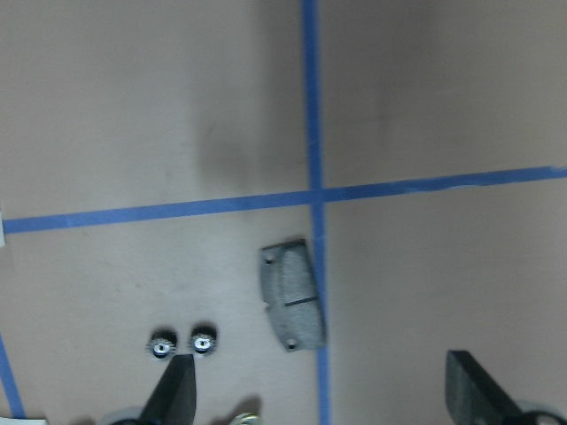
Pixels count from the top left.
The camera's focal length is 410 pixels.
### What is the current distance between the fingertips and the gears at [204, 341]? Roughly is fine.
18 cm

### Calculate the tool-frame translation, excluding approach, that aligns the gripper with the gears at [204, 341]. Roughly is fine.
8 cm to the left, 6 cm down

